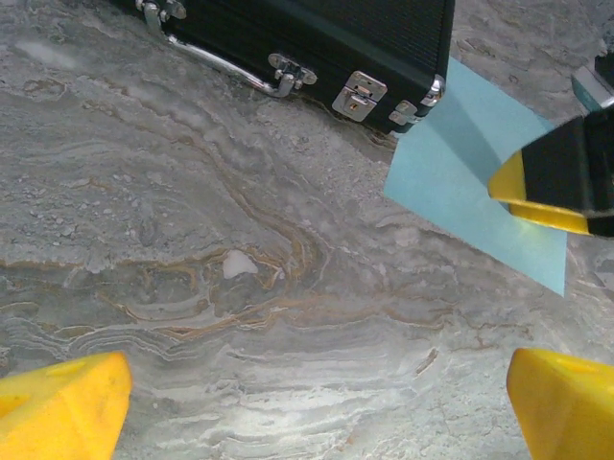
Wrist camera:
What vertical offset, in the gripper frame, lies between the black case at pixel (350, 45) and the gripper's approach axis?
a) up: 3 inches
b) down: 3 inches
a
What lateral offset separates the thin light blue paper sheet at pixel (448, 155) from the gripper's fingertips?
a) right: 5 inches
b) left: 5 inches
a
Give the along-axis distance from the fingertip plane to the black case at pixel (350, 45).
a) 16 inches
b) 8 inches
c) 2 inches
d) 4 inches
b
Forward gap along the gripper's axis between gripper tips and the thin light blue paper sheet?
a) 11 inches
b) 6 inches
a
